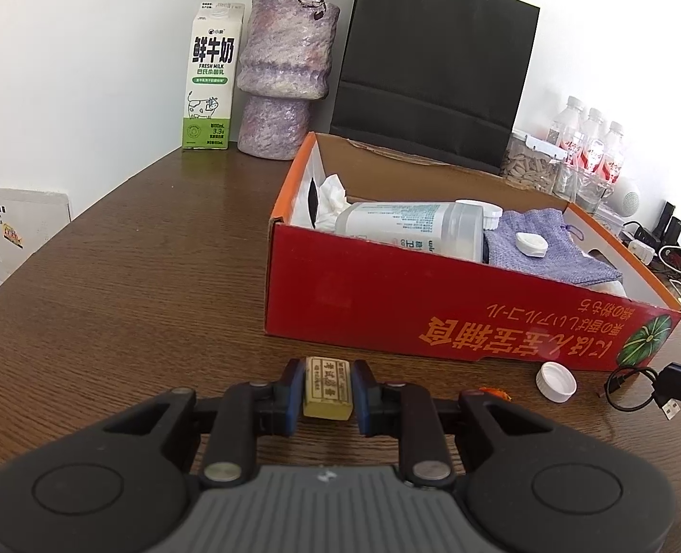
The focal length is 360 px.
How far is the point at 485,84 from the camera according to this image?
41.5 cm

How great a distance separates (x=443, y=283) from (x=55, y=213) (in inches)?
34.70

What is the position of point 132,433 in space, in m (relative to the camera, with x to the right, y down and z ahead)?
(-0.051, 0.038, 0.070)

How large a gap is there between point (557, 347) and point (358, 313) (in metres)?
0.138

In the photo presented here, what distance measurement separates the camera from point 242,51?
437 millimetres

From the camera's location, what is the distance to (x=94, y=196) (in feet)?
2.054

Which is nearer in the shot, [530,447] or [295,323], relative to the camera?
[530,447]

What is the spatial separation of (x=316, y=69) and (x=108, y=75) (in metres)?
0.427

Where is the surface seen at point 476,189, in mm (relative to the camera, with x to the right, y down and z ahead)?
(154, -98, 374)

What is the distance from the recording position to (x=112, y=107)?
1.725 feet

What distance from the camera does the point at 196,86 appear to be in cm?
43.3

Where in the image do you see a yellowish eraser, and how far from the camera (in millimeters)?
(328, 386), 132 millimeters

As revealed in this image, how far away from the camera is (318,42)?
401 millimetres

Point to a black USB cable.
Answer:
(637,385)

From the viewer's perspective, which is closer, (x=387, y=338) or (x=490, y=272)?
(x=490, y=272)

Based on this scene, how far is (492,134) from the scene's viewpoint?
45.1cm

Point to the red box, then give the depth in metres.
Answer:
(427, 313), 0.185 metres

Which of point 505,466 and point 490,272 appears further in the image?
point 490,272

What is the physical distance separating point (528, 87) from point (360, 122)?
33.7 centimetres

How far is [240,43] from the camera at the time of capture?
1.418ft

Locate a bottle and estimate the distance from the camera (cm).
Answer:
(408,228), 18.9 cm
